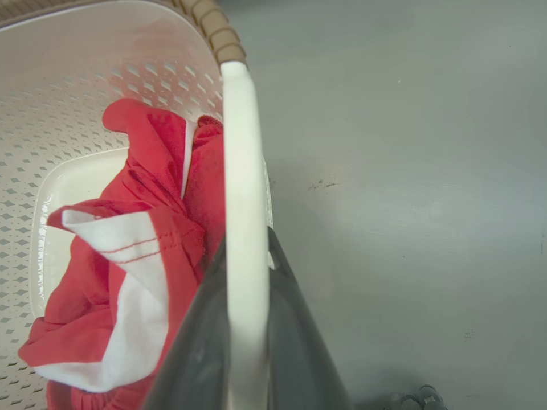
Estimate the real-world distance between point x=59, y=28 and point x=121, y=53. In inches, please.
Roughly 1.3 inches in a straight line.
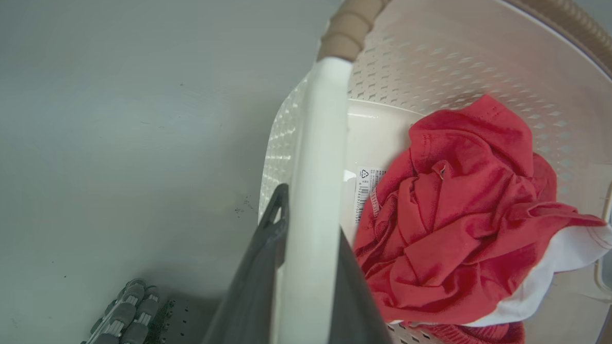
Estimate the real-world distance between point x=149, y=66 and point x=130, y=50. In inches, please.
Roughly 1.0 inches in a straight line.
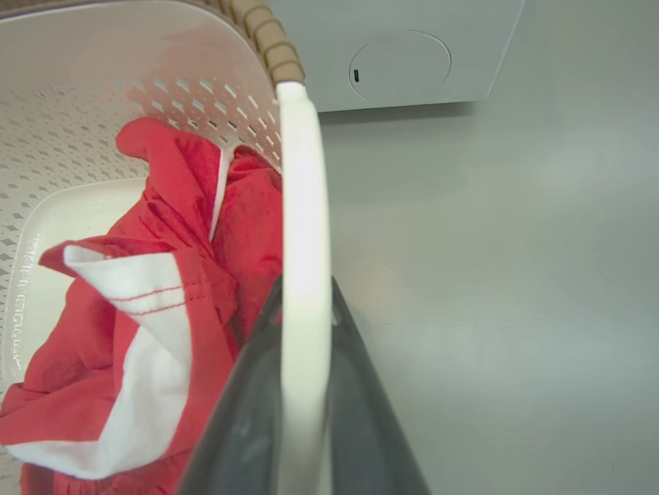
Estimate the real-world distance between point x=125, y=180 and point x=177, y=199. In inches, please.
Roughly 5.2 inches in a straight line.
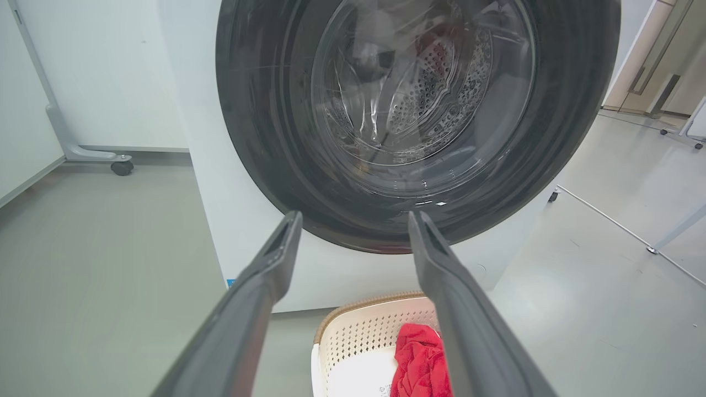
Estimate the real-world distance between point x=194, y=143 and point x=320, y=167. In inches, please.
Roughly 6.2 inches in a straight line.
